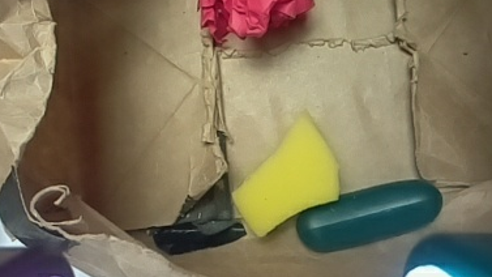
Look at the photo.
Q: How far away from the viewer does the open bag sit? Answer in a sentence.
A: The open bag sits 15.9 centimetres from the camera.
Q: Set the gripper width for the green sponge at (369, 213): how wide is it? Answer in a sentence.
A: The estimated width of the green sponge at (369, 213) is 2.6 centimetres.
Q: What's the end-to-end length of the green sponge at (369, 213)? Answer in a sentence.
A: The maximum extent of the green sponge at (369, 213) is roughly 7.4 centimetres.
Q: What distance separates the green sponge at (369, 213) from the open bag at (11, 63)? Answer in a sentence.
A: Measured in 3D, the distance from the green sponge at (369, 213) to the open bag is 17.5 centimetres.
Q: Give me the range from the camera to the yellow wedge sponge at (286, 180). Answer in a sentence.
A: The yellow wedge sponge at (286, 180) sits 21.1 centimetres from the camera.
